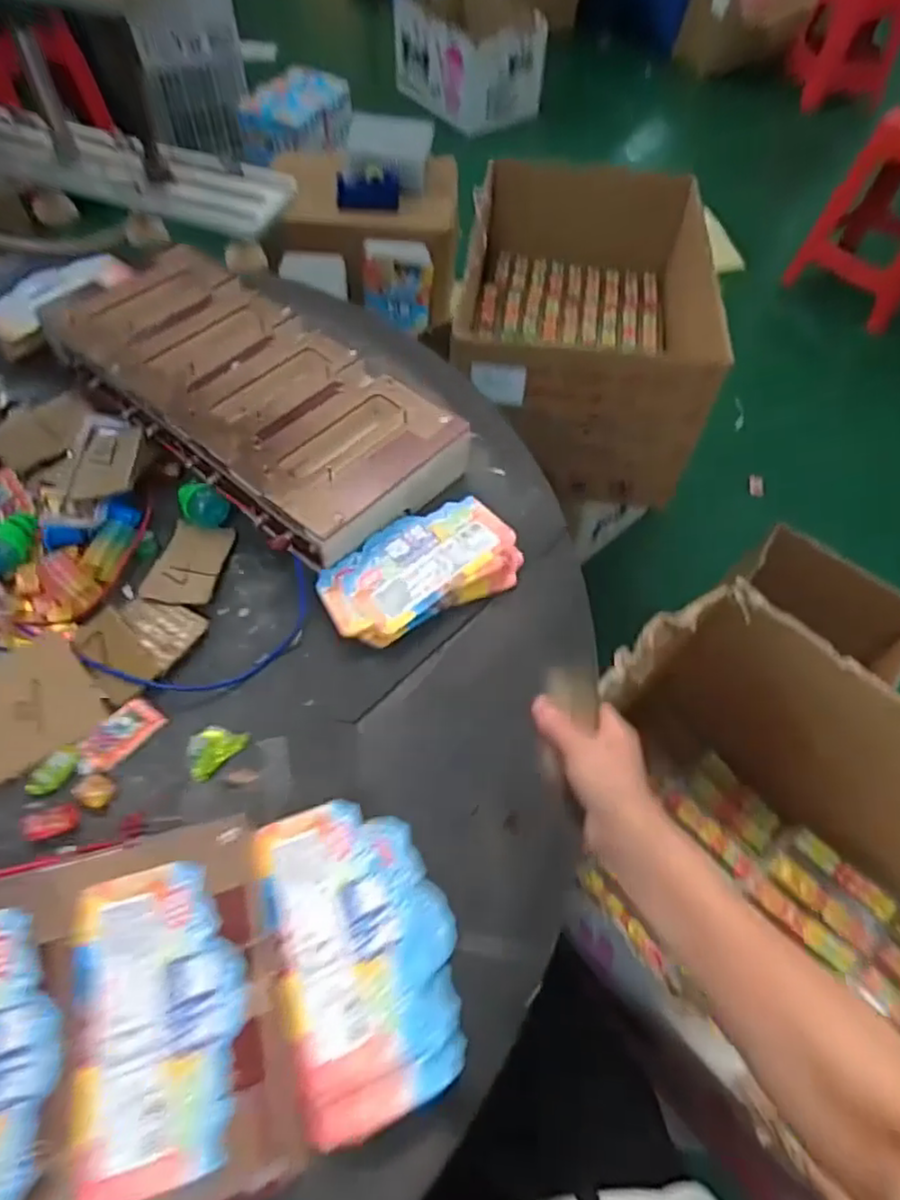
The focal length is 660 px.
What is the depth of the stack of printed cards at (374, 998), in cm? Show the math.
Edges: (337, 801), (399, 1120)
Physical size ≈ 19.5 cm
Size in pixels = sqrt((399 - 337)^2 + (1120 - 801)^2) = 325 px
Distance = focal length * physical size / size in pixels = 660 * 19.5 / 325 = 39.6 cm
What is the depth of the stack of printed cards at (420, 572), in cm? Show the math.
Edges: (328, 617), (513, 530)
Physical size ≈ 17.2 cm
Size in pixels = sqrt((513 - 328)^2 + (617 - 530)^2) = 204 px
Distance = focal length * physical size / size in pixels = 660 * 17.2 / 204 = 55.6 cm
